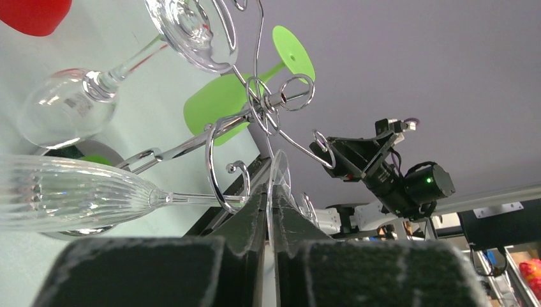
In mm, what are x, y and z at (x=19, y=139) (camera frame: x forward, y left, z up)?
(349, 325, 18)

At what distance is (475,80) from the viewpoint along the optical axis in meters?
0.65

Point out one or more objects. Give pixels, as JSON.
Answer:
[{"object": "clear ribbed wine glass", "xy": [64, 192]}]

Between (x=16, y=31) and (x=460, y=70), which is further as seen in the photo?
(x=460, y=70)

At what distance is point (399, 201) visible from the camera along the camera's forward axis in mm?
498

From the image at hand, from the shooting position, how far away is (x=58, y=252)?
1.143 ft

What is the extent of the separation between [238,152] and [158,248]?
2.435ft

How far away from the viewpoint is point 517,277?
357.8 cm

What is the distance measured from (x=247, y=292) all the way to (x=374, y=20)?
29.76 inches

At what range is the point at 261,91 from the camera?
0.26 m

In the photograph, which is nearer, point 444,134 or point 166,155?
point 166,155

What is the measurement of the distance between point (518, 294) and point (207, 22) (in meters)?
4.88

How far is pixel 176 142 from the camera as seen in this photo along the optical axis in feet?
1.90

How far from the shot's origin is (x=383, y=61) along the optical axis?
70.0 cm

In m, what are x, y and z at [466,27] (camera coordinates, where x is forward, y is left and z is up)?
(0.619, -0.441, 0.288)

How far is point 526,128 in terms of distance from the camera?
66.0 centimetres

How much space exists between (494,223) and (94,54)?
3.528 feet

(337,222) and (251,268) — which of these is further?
(337,222)
